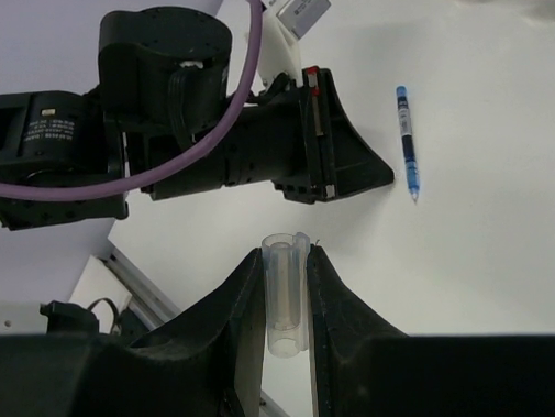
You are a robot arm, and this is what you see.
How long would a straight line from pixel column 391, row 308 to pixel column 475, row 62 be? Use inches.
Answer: A string stretched from pixel column 391, row 308 to pixel column 475, row 62 would measure 8.8 in.
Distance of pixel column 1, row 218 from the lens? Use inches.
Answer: Along the camera's viewing axis, pixel column 1, row 218 is 10.5 in out.
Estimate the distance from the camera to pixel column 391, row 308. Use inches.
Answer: Seen from the camera, pixel column 391, row 308 lies at a depth of 13.5 in.
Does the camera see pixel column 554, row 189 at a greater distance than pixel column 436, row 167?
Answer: no
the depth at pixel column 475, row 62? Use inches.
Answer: From the viewpoint of this photo, pixel column 475, row 62 is 14.4 in away.
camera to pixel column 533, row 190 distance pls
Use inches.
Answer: The distance between the camera and pixel column 533, row 190 comes out to 11.6 in.
